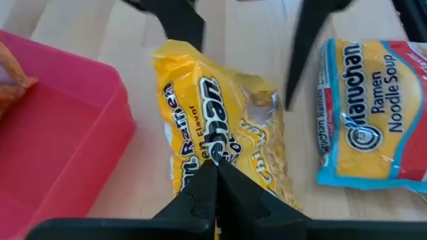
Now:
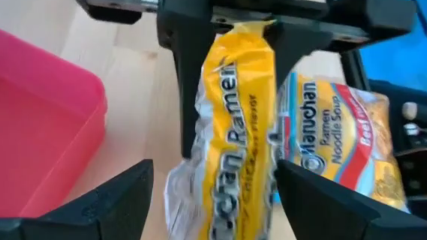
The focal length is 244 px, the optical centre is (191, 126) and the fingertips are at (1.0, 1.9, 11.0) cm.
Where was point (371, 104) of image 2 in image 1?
out of view
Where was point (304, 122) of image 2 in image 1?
[349, 91]
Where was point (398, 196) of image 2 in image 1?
out of view
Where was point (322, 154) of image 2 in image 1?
[375, 124]
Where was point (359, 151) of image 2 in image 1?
[426, 113]
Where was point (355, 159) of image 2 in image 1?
[422, 123]
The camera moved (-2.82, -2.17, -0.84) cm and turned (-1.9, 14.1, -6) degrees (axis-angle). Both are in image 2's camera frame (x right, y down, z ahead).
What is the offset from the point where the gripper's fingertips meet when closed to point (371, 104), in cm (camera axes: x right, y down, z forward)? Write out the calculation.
In image 1: out of view, so can't triangulate
Estimated depth ≈ 24.1 cm
Right of the camera ≈ 18.0 cm
Down from the camera ≈ -2.2 cm
From the fingertips = (right, down, depth) − fingertips = (18.0, -2.2, 24.1) − (1.0, 1.9, 11.0) = (17.0, -4.1, 13.1) cm
Would closing now pinch that exact spot? no
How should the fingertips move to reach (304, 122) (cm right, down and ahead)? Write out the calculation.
In image 1: (349, 91)
Lens distortion: small
Corrected for the turn = (349, 91) rotated by (1.9, -14.1, 6) degrees = (277, 99)
Disparity in x = 277 − 304 = -27 px
Pixels from centre = 277 − 191 = 86 px
Depth = (focal length × move right − pixels from centre × move ahead) ÷ disparity = (244 × (-2.82) − 86 × (-0.84)) ÷ (-27) = (-688.08 − (-72.24)) ÷ (-27) = -615.84 ÷ (-27) = 22.8 cm
Right of the camera = (x − centre x) × depth ÷ focal length = (304 − 191) × 22.8 ÷ 244 = 10.6 cm
Down from the camera = (y − centre y) × depth ÷ focal length = (122 − 126) × 22.8 ÷ 244 = -0.4 cm
From the fingertips = (right, down, depth) − fingertips = (10.6, -0.4, 22.8) − (1.0, 1.9, 11.0) = (9.6, -2.3, 11.8) cm
Would closing now pinch that exact spot? no
